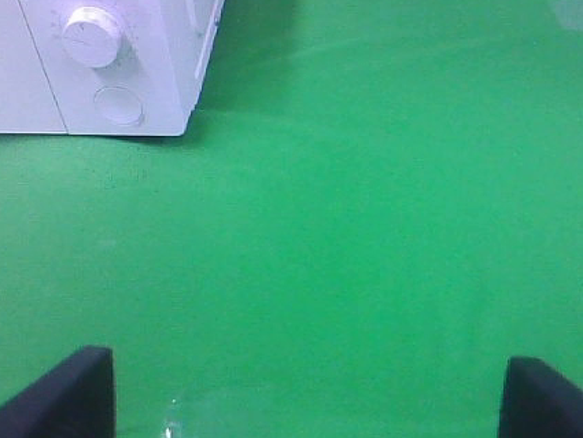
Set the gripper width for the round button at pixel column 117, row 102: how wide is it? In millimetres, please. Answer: Approximately 33 mm
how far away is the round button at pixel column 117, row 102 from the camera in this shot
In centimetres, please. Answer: Approximately 50 cm
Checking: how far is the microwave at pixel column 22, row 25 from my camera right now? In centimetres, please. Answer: Approximately 46 cm
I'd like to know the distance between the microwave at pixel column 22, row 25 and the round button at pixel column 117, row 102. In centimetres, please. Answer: Approximately 8 cm
